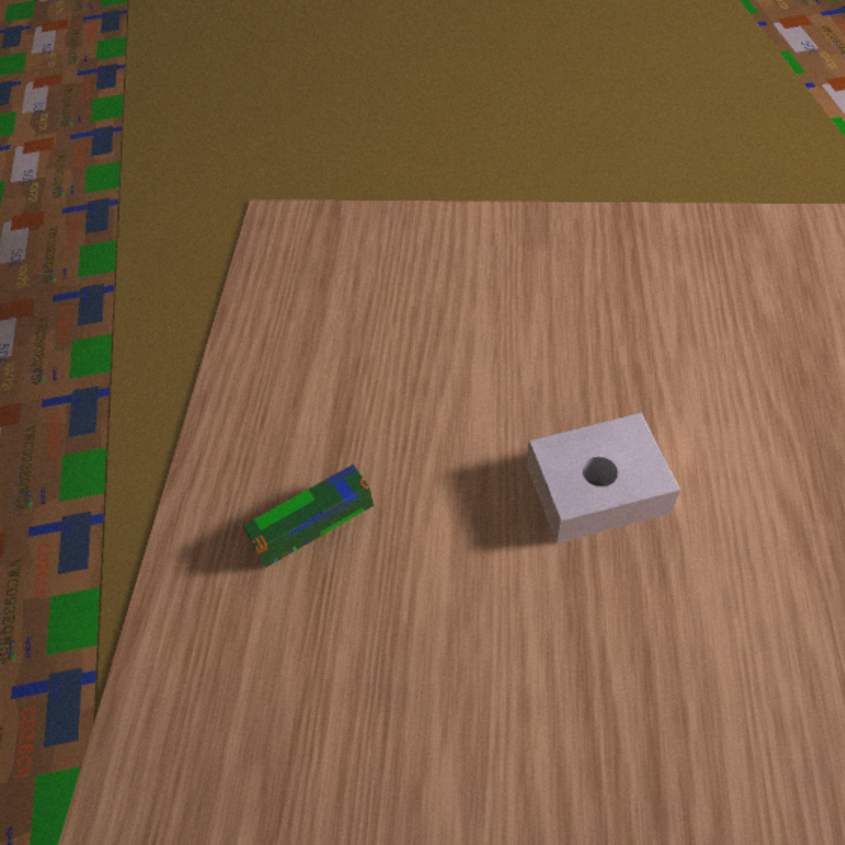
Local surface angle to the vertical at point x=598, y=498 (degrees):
90
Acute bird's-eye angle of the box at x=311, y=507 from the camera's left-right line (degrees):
32
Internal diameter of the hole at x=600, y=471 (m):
0.02
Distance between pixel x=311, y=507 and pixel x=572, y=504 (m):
0.14
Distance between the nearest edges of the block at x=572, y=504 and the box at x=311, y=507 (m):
0.09
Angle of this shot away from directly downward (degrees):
35
